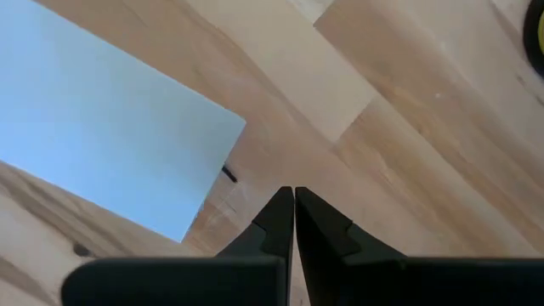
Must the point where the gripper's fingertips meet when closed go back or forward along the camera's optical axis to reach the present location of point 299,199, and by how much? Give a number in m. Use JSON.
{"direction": "back", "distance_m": 0.020}

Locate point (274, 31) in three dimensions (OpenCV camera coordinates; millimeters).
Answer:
(2, -64, 145)

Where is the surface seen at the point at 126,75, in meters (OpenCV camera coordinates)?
(-0.073, -0.039, 0.138)

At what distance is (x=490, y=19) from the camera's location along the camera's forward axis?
0.158 m

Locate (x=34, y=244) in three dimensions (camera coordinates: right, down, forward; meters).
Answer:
(-0.119, 0.046, 0.138)

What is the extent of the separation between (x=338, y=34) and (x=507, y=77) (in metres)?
0.107

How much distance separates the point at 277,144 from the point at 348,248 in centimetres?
9.4

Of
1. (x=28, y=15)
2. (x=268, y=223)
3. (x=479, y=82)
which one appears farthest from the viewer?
(x=479, y=82)

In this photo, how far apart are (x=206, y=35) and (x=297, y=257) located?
0.131 meters

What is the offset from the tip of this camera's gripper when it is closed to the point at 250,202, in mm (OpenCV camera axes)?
(-22, 8, 40)

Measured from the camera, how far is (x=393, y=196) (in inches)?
6.28

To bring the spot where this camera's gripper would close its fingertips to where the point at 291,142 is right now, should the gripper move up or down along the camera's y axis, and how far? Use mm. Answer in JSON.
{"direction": "up", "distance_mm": 25}

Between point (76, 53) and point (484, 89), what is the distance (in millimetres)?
223

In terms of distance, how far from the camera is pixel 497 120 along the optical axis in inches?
6.48

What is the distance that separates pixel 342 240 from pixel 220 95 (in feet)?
0.340

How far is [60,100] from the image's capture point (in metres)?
0.135

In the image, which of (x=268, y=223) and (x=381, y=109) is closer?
(x=268, y=223)

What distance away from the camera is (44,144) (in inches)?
5.33

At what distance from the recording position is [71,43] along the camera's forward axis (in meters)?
0.133

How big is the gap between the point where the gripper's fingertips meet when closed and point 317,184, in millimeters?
47

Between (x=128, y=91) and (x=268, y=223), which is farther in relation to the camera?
(x=128, y=91)

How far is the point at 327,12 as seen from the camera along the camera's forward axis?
147mm

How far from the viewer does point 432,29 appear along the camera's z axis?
155 millimetres

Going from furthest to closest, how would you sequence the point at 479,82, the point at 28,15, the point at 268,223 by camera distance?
the point at 479,82
the point at 28,15
the point at 268,223

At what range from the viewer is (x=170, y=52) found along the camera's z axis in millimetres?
139

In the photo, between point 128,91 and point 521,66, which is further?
point 521,66
